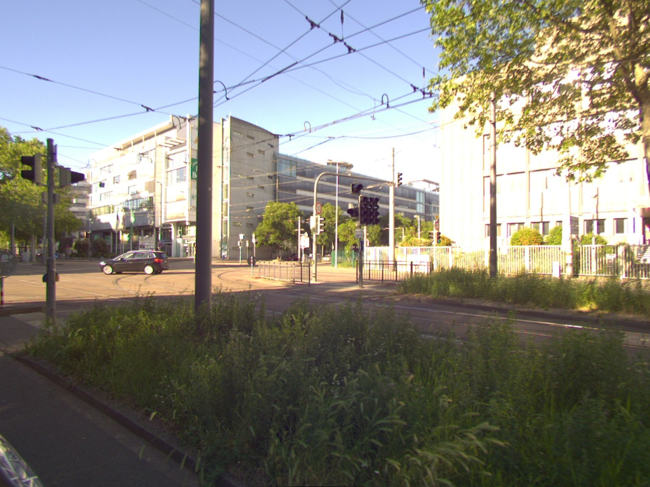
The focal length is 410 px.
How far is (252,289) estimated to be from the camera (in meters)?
5.02

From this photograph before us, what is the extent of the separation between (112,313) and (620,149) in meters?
17.1

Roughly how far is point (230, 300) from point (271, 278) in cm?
783

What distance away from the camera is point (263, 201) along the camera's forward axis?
258 ft

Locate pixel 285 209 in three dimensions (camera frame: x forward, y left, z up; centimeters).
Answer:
(7312, 719, 602)

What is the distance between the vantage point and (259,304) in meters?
11.5

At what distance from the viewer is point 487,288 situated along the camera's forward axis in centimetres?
1252

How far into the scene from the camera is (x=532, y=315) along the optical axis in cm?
969

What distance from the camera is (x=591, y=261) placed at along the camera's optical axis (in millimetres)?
25053

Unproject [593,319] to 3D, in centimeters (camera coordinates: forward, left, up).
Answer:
(892, -582, -161)

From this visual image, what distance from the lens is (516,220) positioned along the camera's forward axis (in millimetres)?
43609

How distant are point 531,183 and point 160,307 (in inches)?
1655

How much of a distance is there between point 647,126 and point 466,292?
6398mm

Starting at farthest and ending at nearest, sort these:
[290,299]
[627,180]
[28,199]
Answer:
[28,199], [627,180], [290,299]

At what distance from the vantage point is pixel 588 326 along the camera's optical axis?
27.5ft

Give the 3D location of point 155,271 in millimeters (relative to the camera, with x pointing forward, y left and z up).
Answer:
(27284, 11504, -1842)

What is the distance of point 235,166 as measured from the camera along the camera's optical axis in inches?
2854

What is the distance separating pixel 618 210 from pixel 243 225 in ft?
181

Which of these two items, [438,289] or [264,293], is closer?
[438,289]

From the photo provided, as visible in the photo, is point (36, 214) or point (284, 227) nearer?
point (36, 214)

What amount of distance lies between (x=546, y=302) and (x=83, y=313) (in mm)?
11504

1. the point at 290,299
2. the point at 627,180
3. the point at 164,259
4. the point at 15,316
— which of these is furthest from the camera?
the point at 627,180

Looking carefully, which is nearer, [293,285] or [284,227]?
[293,285]
